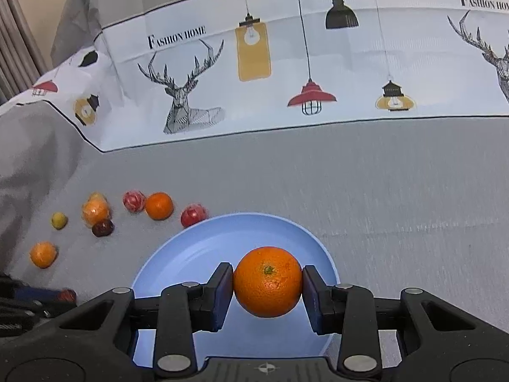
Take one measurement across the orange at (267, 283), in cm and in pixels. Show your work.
True size ≈ 3.2 cm
Endpoints: (267, 246), (267, 317)
Apparent size = 317 − 246 = 71 px
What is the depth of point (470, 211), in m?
0.292
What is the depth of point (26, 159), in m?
0.417
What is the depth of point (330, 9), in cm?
48.0
